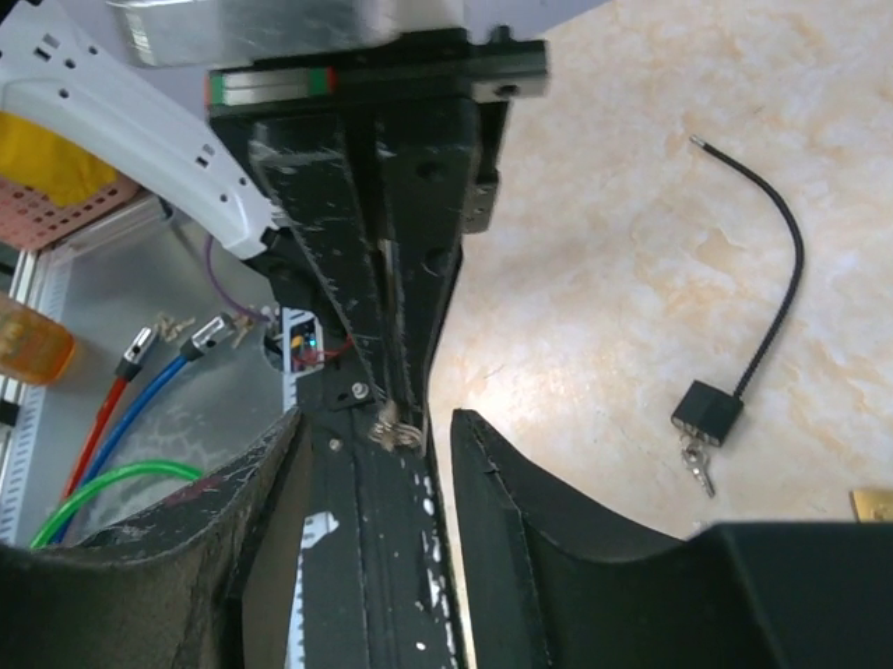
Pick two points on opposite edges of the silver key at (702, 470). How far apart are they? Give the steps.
Physical size ≈ 3.3 cm
Edges: (687, 443), (714, 490)
Size in pixels = √((714 − 687)² + (490 − 443)²) = 54 px
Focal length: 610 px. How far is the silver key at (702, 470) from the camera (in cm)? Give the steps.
Distance = focal length × physical size ÷ size in pixels = 610 × 3.3 ÷ 54 = 37.3 cm
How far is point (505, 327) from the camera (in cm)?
49.5
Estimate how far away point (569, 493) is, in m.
0.093
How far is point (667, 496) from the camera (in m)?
0.388
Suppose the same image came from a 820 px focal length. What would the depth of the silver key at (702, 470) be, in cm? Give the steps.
Distance = focal length × physical size ÷ size in pixels = 820 × 3.3 ÷ 54 = 50.1 cm
